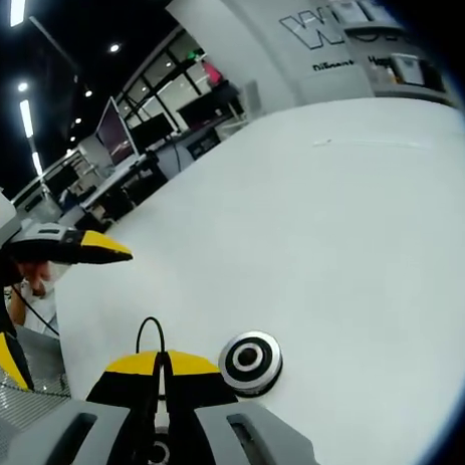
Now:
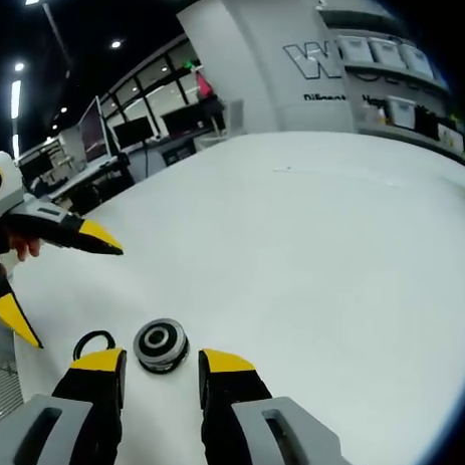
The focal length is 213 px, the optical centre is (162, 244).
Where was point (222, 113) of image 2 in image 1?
[238, 98]
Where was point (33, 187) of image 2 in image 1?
[62, 200]
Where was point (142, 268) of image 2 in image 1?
[200, 270]
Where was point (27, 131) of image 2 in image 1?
[46, 147]
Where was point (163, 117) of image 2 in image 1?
[178, 111]
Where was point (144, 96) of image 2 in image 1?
[155, 94]
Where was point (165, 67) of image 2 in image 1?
[169, 62]
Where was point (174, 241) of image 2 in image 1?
[230, 235]
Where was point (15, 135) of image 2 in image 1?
[34, 152]
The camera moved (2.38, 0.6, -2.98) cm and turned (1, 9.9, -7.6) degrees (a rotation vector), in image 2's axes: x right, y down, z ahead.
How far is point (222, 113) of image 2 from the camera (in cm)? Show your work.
Match in image 1: (238, 98)
Lens distortion: too large to triangulate
Depth ≈ 199.3 cm
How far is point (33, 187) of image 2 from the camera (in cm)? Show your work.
Match in image 1: (62, 200)
Lens distortion: too large to triangulate
Depth ≈ 308.6 cm
